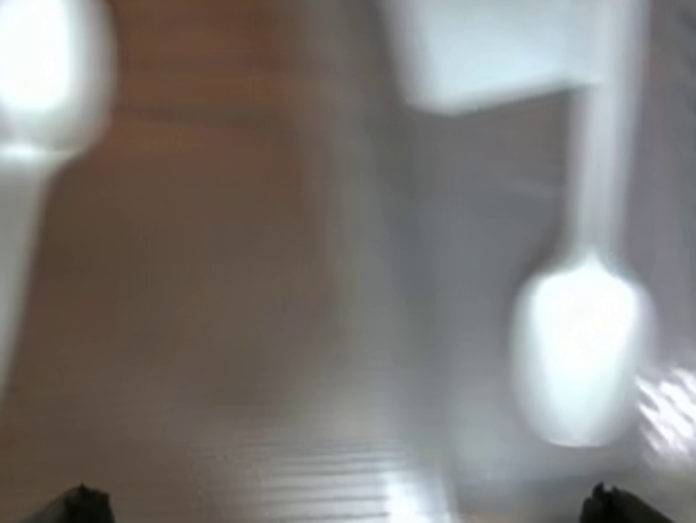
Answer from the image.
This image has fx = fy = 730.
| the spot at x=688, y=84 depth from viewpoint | 0.25m. |
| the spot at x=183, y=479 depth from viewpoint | 0.27m. |
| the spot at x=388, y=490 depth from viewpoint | 0.27m. |
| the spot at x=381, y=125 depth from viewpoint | 0.25m. |
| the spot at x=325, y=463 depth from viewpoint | 0.27m. |
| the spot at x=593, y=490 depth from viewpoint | 0.27m. |
